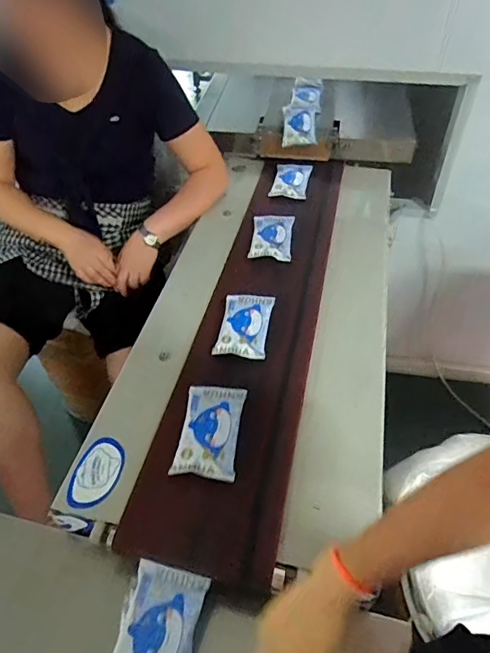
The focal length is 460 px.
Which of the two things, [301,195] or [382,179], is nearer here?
[301,195]

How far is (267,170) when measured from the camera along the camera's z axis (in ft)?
3.822

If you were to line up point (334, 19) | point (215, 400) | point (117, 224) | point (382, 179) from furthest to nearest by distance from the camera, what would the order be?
1. point (382, 179)
2. point (117, 224)
3. point (334, 19)
4. point (215, 400)

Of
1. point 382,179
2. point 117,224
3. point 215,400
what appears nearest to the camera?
point 215,400

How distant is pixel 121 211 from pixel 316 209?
0.473 metres

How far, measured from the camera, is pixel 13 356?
1016 mm

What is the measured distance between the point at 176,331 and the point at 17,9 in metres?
0.606

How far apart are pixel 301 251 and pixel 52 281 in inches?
23.14

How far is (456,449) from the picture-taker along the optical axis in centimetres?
91.9

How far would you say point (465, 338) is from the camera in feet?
5.205

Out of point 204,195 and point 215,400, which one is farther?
point 204,195

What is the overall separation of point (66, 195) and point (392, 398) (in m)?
1.300

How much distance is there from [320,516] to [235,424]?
16.6 cm

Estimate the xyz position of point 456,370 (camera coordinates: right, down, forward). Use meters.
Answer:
(0.759, 0.158, 1.666)

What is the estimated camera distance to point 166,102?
1003 mm

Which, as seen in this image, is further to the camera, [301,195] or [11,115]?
[301,195]

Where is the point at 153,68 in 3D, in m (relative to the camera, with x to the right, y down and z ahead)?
(-0.188, -0.526, 0.947)

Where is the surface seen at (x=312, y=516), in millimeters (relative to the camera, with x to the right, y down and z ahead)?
(87, 243, 592)

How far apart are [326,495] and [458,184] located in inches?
36.68

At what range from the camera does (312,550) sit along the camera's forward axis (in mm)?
569

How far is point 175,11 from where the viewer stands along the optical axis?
3.375 feet

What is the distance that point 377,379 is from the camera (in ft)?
2.478

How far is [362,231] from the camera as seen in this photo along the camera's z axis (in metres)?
1.378
